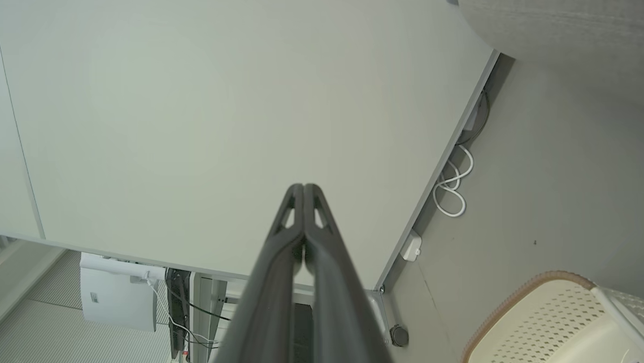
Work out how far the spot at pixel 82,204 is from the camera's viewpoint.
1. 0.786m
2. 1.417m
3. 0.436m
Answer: 1
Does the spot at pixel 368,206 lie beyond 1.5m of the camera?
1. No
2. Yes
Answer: 1
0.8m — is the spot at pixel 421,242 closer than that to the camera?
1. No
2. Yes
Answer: 1
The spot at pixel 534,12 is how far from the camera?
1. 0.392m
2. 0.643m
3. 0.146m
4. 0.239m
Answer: 4
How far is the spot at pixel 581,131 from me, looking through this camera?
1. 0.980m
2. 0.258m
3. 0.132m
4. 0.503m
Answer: 4
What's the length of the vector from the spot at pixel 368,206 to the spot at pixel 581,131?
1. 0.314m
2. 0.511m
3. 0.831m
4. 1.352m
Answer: 2
